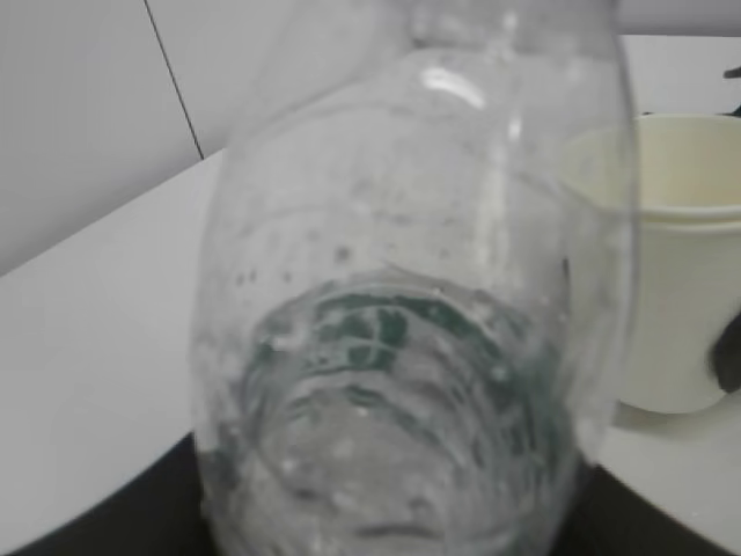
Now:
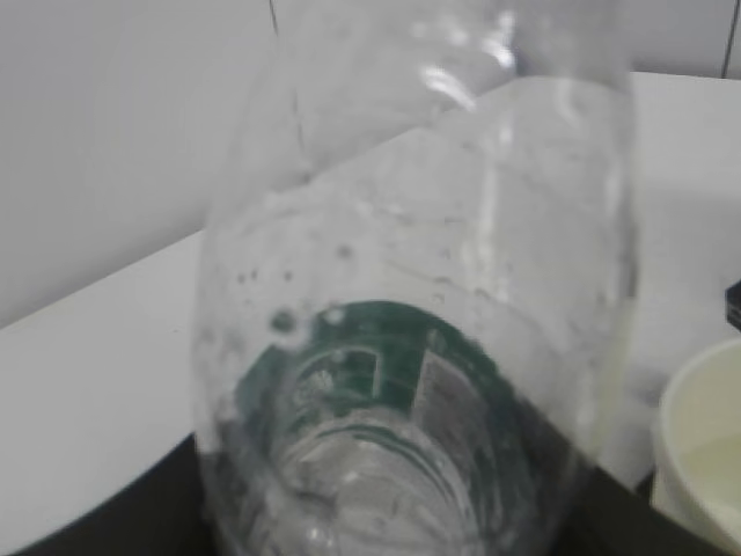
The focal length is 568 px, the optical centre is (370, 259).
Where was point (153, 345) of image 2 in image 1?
[39, 344]
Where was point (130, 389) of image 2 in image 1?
[14, 391]
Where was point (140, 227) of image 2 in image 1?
[21, 224]
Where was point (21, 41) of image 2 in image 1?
out of view
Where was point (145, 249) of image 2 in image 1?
[30, 247]
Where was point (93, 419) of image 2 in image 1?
out of view
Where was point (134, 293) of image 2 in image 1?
[18, 293]
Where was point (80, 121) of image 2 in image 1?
out of view
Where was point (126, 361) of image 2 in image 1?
[10, 363]
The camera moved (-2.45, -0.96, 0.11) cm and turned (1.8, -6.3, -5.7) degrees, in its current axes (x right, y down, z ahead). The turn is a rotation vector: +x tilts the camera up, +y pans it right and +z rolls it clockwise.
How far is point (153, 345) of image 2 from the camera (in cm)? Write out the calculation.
Match in image 1: (39, 344)
Lens distortion: small
With the camera's turn undone = (39, 344) rotated by (-1.8, 6.3, 5.7) degrees = (110, 328)
Disparity in x = 110 - 153 = -43 px
Pixels from centre = 110 - 370 = -260 px
Depth = (focal length · move right - pixels from centre · move ahead) / disparity = (568 · (-2.45) - (-260) · 0.11) / (-43) = (-1391.6 - (-28.6)) / (-43) = -1363 / (-43) = 31.7 cm
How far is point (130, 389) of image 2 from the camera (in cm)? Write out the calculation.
Match in image 1: (14, 391)
Lens distortion: small
With the camera's turn undone = (14, 391) rotated by (-1.8, 6.3, 5.7) degrees = (82, 370)
Disparity in x = 82 - 130 = -48 px
Pixels from centre = 82 - 370 = -288 px
Depth = (focal length · move right - pixels from centre · move ahead) / disparity = (568 · (-2.45) - (-288) · 0.11) / (-48) = (-1391.6 - (-31.68)) / (-48) = -1359.92 / (-48) = 28.3 cm
